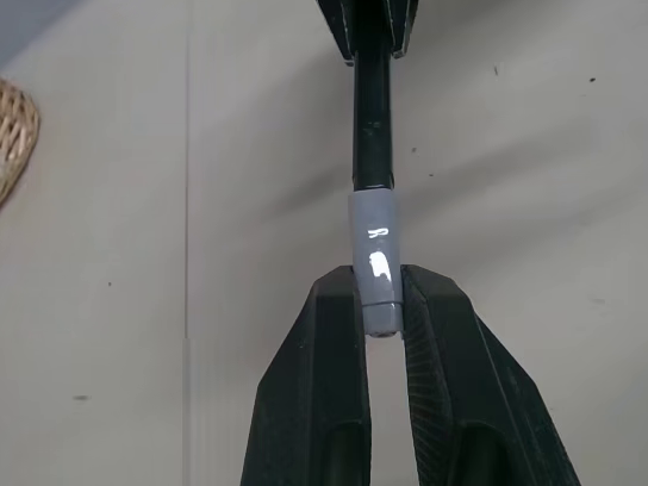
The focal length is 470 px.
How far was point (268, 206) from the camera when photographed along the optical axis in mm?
269

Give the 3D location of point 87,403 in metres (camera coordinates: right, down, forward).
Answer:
(-0.150, 0.102, 0.299)

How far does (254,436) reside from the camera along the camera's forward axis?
0.200 ft

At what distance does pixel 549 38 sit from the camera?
0.207 meters

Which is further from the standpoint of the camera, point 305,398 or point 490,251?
point 490,251

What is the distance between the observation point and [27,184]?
0.486 meters

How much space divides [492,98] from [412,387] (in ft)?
0.565

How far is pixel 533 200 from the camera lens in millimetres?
183

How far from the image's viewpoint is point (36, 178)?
0.478 metres

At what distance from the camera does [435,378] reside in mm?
66

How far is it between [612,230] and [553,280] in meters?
0.027

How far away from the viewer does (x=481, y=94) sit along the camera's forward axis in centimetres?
21.5

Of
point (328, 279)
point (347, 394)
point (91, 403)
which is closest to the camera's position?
point (347, 394)

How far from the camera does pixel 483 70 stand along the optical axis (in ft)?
0.720

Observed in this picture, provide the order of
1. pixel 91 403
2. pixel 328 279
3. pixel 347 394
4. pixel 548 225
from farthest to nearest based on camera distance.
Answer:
1. pixel 91 403
2. pixel 548 225
3. pixel 328 279
4. pixel 347 394

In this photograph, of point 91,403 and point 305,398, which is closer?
point 305,398

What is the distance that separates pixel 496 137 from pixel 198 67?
0.263m

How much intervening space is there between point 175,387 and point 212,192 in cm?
12.1

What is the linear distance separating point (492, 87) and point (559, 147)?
0.046 meters

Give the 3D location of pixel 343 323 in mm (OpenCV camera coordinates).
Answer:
(3, 13, 75)

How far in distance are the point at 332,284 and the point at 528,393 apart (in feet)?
0.124

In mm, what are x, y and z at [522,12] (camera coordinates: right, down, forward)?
(94, -110, 220)

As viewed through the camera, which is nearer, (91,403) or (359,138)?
(359,138)
